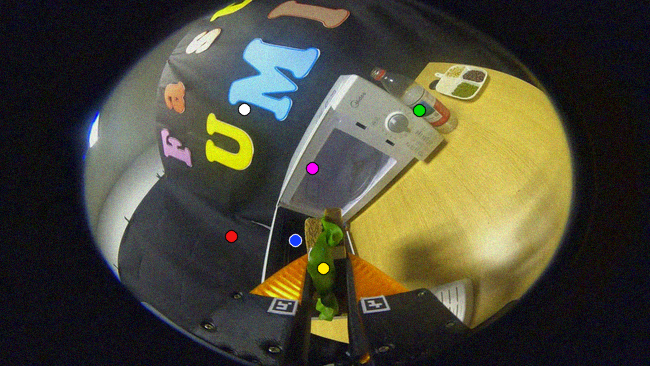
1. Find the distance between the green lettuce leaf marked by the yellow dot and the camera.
9.8 centimetres
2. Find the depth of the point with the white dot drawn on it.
57.6 centimetres
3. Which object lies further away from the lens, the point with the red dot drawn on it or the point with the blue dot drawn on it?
the point with the red dot drawn on it
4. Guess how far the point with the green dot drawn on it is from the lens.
25.1 centimetres
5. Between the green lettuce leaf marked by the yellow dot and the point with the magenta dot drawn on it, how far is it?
30.9 centimetres
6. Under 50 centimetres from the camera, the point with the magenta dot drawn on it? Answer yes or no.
yes
